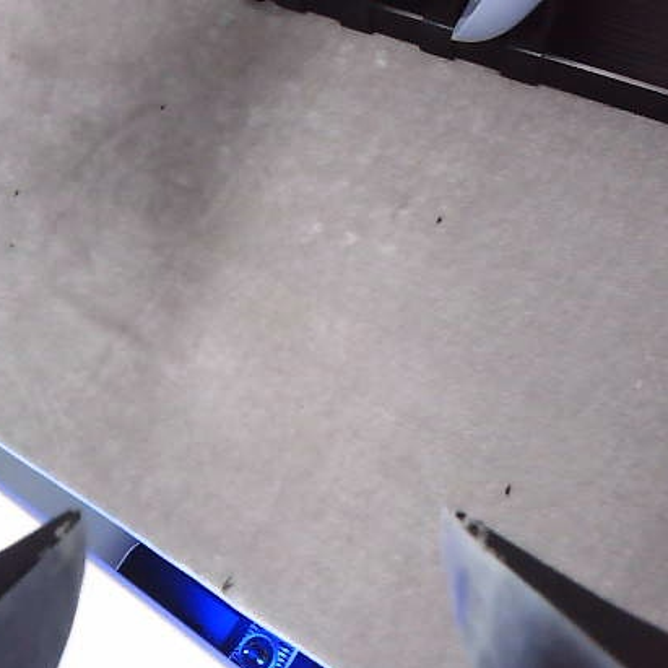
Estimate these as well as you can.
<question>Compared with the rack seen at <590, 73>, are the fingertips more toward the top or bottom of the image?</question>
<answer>bottom</answer>
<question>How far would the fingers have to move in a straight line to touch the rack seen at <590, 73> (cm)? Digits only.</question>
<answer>39.8</answer>
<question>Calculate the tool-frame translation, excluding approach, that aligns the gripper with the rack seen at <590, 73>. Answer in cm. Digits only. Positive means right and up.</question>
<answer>18.0, 8.8</answer>
